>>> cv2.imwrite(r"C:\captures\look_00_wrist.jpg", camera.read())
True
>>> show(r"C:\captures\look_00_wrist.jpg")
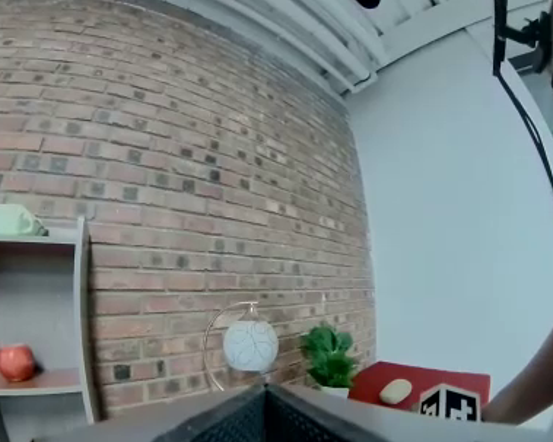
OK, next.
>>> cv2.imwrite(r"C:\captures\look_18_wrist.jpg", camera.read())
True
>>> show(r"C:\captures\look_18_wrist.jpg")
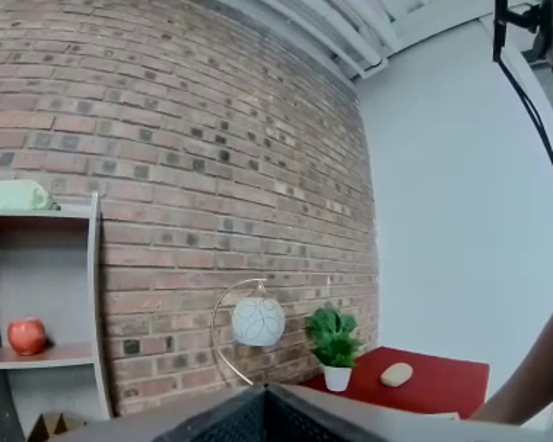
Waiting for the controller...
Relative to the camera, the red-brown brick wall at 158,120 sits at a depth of 623 mm.
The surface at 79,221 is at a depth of 352 mm.
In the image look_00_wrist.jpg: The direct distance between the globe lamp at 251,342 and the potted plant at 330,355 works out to 391 mm.
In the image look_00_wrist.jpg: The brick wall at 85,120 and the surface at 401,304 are 1624 mm apart.
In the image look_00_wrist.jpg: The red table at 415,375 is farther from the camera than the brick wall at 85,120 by 302 mm.
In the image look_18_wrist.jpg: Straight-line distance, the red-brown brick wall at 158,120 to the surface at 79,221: 409 mm.
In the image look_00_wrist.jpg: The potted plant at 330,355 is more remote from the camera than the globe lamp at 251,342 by 234 mm.
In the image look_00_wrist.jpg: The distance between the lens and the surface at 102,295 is 418 mm.
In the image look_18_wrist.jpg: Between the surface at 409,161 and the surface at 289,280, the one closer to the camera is the surface at 289,280.
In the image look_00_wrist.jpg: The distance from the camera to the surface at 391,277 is 1229 mm.
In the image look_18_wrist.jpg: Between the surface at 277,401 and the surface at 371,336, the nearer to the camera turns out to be the surface at 277,401.
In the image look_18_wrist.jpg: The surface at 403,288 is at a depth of 1179 mm.
